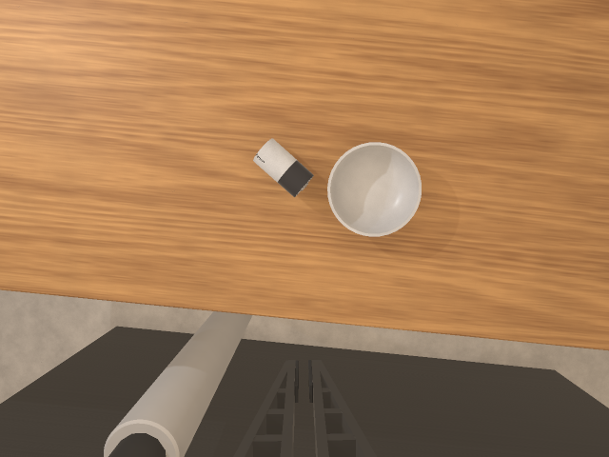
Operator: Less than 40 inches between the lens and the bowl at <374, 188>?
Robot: yes
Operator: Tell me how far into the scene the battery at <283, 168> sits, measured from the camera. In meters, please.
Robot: 0.431 meters
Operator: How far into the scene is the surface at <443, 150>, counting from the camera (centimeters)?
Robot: 46.0 centimeters
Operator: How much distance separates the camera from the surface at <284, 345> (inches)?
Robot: 51.4 inches
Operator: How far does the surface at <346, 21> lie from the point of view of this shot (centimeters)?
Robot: 45.0 centimeters
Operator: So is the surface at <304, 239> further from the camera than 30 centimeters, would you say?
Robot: yes
